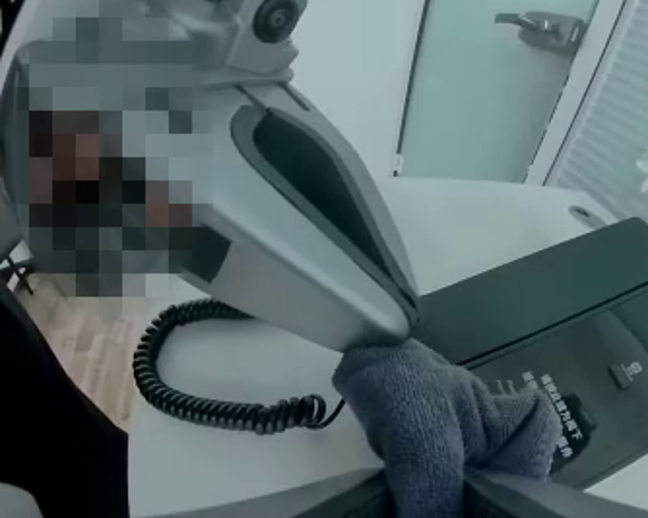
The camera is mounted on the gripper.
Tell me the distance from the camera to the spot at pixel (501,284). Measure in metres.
0.133

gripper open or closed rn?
closed on the cloth

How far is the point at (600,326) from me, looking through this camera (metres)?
0.094

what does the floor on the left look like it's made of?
It looks like light wood or wood-effect planks.

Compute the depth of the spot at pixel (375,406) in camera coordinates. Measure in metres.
0.095

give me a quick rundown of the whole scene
A gripper at the bottom edge is holding a bluish-grey cloth over a white desk. There's a large grey device, a coiled black cord and a dark boxy item with white printed characters on the desk. Behind it are a frosted door with a metal handle and some blinds, and part of the image on the left is pixelated.

